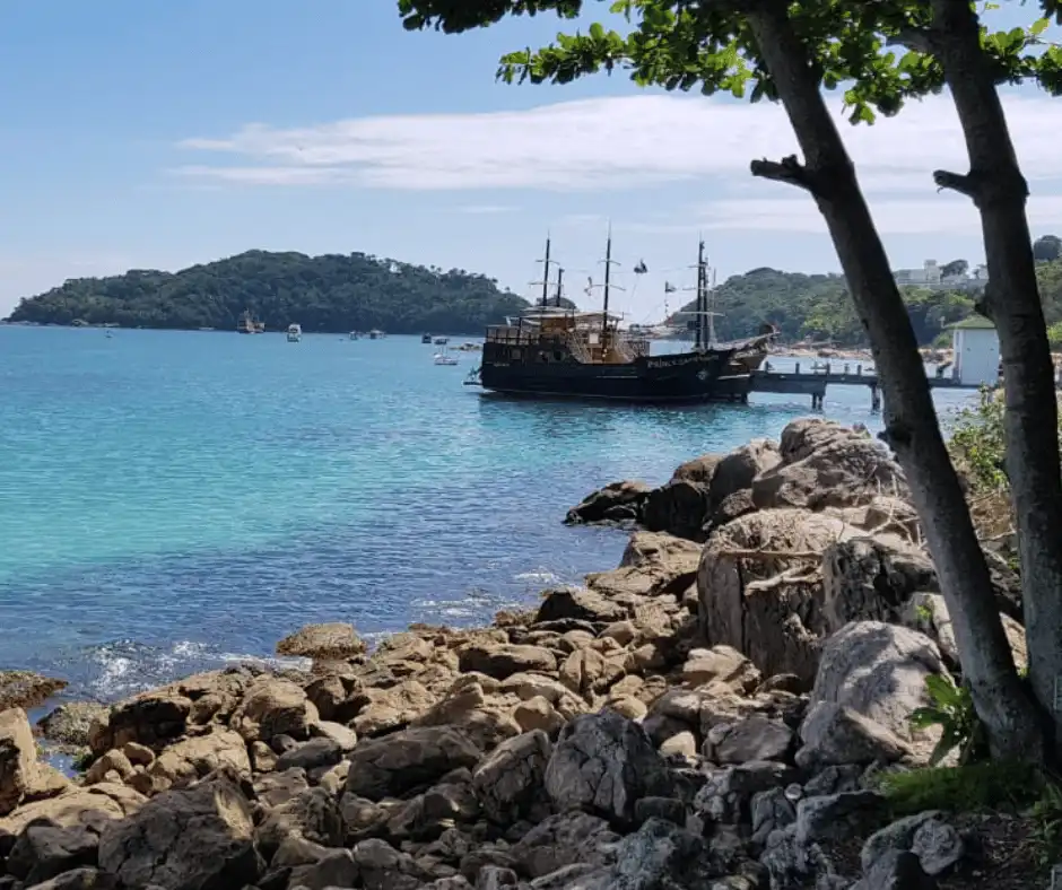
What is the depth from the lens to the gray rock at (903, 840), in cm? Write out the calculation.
Edges: (860, 853), (940, 816)
True size parallel to the image plane ~ 34.2 cm
Size in the image = sqrt((940 - 860)**2 + (853 - 816)**2) = 88 px
Focal length ~ 1260 px
Depth = focal length * true size / size in the image = 1260 * 34.2 / 88 = 489.7 cm
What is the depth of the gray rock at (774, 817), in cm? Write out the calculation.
Edges: (761, 792), (761, 845)
True size parallel to the image plane ~ 23.7 cm
Size in the image = 845 - 792 = 53 px
Depth = focal length * true size / size in the image = 1260 * 23.7 / 53 = 563.4 cm
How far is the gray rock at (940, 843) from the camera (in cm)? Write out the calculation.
Edges: (922, 823), (951, 866)
True size parallel to the image plane ~ 19.8 cm
Size in the image = sqrt((951 - 922)**2 + (866 - 823)**2) = 52 px
Depth = focal length * true size / size in the image = 1260 * 19.8 / 52 = 479.8 cm
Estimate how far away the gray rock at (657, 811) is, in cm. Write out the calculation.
Edges: (634, 809), (686, 811)
True size parallel to the image plane ~ 24.4 cm
Size in the image = sqrt((686 - 634)**2 + (811 - 809)**2) = 52 px
Depth = focal length * true size / size in the image = 1260 * 24.4 / 52 = 591.2 cm
